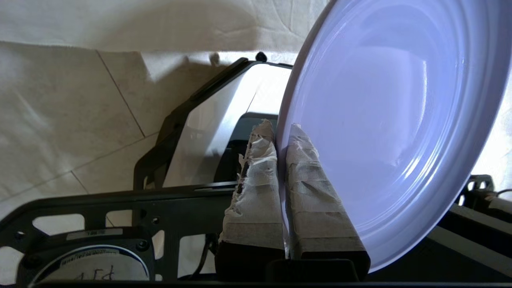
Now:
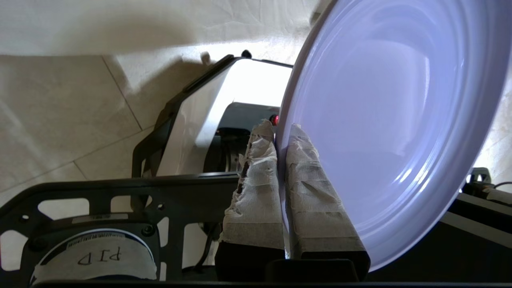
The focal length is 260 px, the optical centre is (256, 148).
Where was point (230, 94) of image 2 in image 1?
[244, 101]
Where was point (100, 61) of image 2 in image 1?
[99, 62]
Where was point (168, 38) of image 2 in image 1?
[174, 36]
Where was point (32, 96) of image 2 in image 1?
[24, 101]
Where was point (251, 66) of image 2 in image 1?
[268, 71]
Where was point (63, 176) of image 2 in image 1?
[59, 187]
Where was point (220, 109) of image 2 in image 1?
[233, 118]
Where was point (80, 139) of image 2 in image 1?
[78, 148]
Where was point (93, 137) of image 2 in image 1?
[92, 145]
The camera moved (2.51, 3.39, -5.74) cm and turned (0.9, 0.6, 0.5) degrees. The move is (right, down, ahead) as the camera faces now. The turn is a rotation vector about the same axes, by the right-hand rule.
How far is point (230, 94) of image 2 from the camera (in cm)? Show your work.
Same point in image 1: (244, 101)
Lens distortion: small
Corrected for the turn = (244, 101) rotated by (-0.9, -0.6, -0.5) degrees = (241, 105)
Parallax in x = 241 - 230 = 11 px
Pixels from centre = 241 - 256 = -15 px
Depth = (focal length * move right - pixels from centre * move ahead) / parallax = (260 * 2.51 - (-15) * (-5.74)) / 11 = (652.6 - 86.1) / 11 = 566.5 / 11 = 51.5 cm
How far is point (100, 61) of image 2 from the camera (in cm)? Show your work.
Same point in image 1: (99, 62)
Lens distortion: small
Corrected for the turn = (99, 62) rotated by (-0.9, -0.6, -0.5) degrees = (95, 67)
Parallax in y = 67 - 61 = 6 px, too small to triangulate
Depth by eye ≈ 59.9 cm
